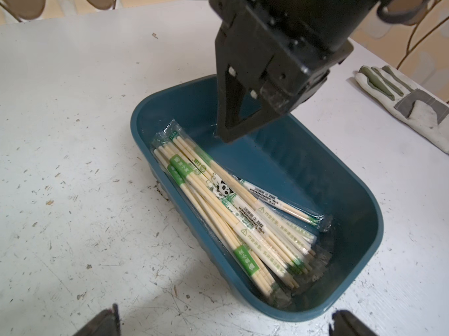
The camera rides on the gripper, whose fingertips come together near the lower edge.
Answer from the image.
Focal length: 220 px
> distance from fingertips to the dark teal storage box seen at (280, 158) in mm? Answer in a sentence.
The dark teal storage box seen at (280, 158) sits 236 mm from the gripper's fingertips.
